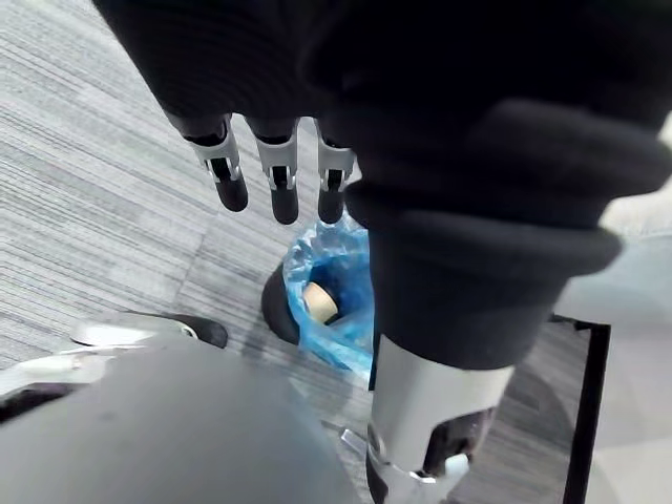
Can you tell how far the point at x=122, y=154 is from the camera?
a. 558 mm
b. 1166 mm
a
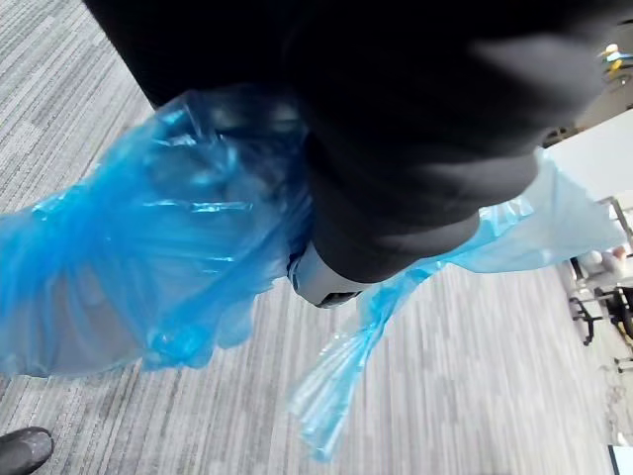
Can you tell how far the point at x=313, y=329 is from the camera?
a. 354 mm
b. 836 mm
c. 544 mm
b
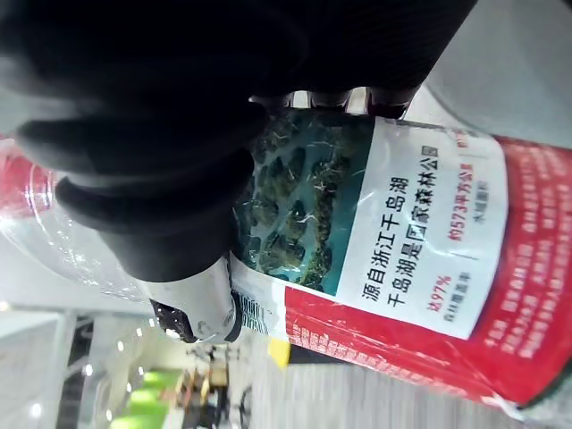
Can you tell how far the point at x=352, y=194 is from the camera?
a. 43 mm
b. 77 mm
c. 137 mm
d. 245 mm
b
